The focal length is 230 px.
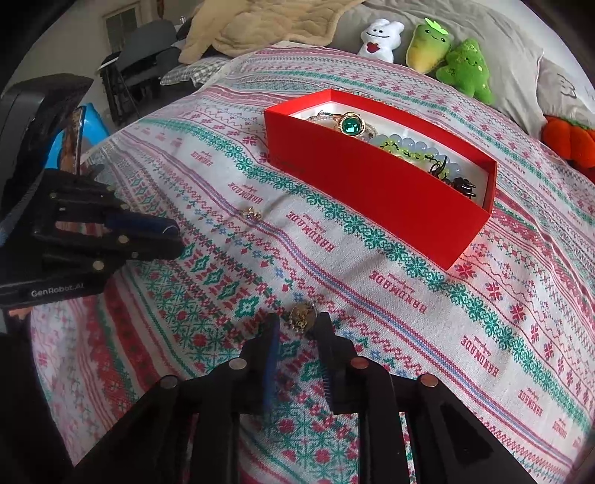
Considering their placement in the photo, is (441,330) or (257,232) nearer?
(441,330)

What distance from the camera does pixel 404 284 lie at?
5.03 inches

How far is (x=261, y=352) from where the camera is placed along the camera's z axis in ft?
0.273

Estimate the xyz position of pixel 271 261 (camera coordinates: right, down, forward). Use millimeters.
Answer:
(-16, 0, 133)

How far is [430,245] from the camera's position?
0.131m

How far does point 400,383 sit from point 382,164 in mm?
113

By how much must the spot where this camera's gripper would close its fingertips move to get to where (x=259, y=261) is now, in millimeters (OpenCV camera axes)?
(-24, -36, 4)

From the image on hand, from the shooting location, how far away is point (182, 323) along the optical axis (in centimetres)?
11.1

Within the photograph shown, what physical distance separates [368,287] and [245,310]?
0.070 metres

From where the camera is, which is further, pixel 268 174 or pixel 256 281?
pixel 268 174

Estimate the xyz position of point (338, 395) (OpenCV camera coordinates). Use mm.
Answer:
(13, 45, 67)

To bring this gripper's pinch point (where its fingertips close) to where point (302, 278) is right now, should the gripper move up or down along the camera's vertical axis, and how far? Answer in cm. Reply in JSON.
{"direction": "up", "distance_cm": 2.7}

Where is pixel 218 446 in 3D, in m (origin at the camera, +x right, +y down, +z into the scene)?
(-0.020, 0.047, 0.042)

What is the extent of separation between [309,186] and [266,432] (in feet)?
0.549

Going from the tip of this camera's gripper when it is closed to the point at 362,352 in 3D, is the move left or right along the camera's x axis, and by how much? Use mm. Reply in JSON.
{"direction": "right", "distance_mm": 32}

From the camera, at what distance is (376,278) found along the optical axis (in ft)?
0.430

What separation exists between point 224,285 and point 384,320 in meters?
0.092

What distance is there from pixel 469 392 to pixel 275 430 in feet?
0.357

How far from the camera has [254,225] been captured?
0.156 m

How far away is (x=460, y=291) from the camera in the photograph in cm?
12.0

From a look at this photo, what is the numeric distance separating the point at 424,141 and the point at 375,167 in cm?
8.2

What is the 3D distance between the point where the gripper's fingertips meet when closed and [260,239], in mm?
60

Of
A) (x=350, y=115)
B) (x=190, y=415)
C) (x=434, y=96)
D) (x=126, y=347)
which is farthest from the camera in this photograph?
(x=434, y=96)

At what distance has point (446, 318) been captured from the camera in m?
0.112

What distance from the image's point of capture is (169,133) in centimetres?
23.9

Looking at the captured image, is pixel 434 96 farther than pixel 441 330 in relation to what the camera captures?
Yes

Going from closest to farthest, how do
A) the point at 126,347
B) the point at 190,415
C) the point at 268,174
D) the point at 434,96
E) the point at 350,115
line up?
1. the point at 190,415
2. the point at 126,347
3. the point at 350,115
4. the point at 268,174
5. the point at 434,96
